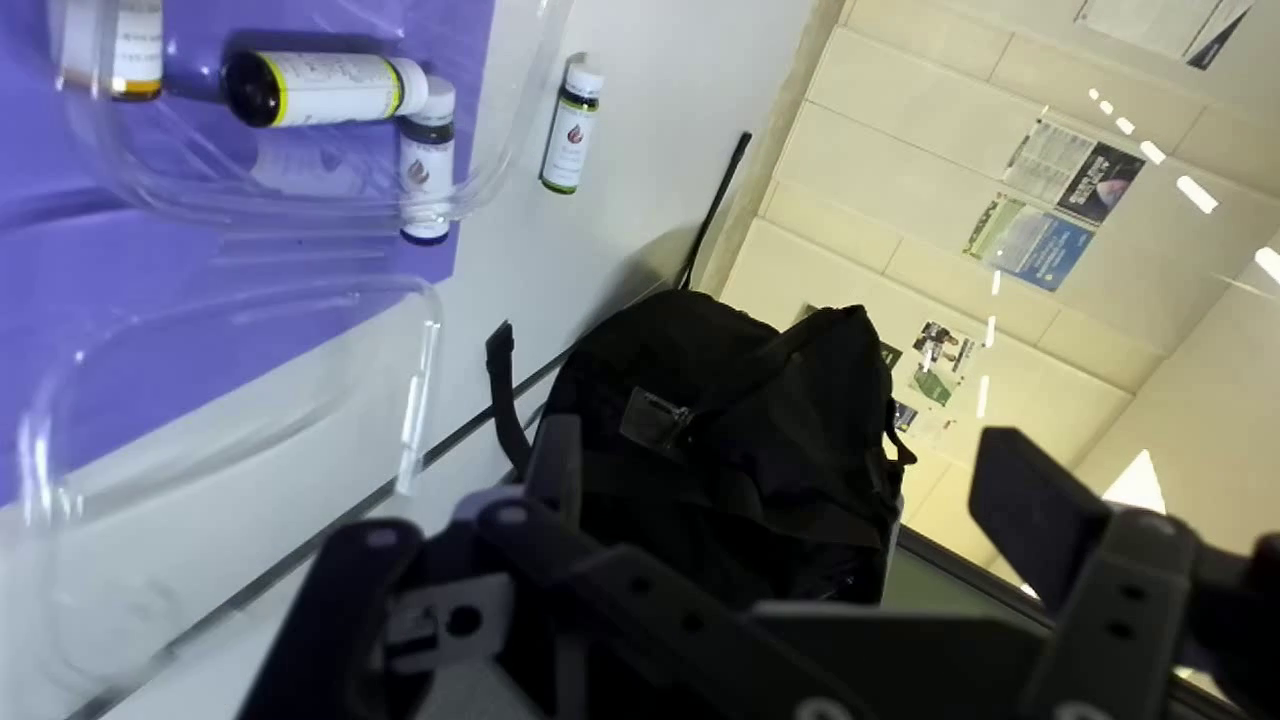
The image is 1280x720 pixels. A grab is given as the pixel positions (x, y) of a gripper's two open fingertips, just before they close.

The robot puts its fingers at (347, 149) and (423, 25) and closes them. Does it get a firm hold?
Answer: Yes

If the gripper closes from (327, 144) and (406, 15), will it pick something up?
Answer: Yes

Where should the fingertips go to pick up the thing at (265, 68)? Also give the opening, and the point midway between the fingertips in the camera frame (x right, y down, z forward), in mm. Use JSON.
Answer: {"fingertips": [[371, 132], [429, 40]], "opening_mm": 47, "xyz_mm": [-104, -119, 314]}

